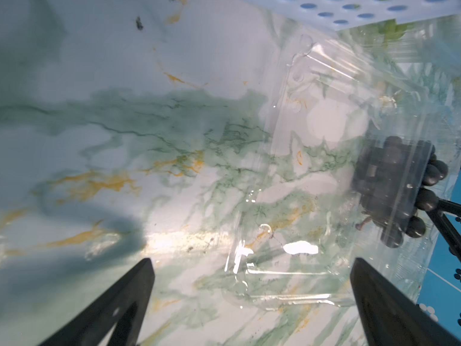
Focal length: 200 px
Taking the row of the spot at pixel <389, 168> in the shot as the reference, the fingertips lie below it.
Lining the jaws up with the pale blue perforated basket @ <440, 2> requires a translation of 8.3 cm to the right and 10.4 cm up.
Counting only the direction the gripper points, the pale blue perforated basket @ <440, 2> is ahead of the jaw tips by 4.3 cm.
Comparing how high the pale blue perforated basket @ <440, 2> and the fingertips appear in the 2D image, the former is higher.
